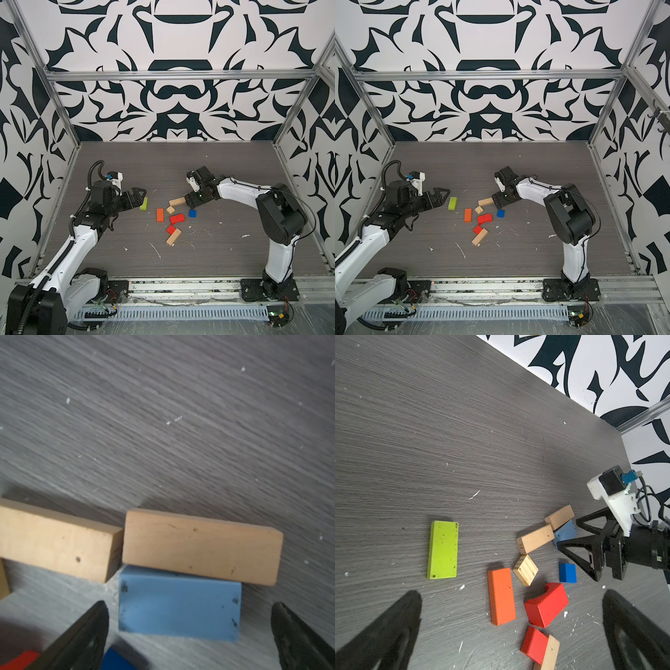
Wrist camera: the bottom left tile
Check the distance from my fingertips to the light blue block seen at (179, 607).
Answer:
0.008 m
